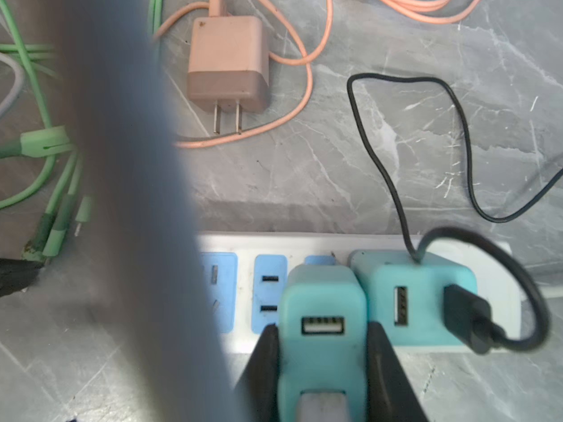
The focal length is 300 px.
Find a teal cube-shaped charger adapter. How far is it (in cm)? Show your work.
Location: (322, 302)
Edges: (279, 352), (365, 353)
Apparent size = √((365 - 279)² + (353 - 352)²) = 86 px
True size ≈ 2.4 cm
Depth = focal length × true size / apparent size = 300 × 2.4 / 86 = 8.4 cm
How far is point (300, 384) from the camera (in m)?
0.08
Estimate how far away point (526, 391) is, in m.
0.17
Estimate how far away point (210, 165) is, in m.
0.18
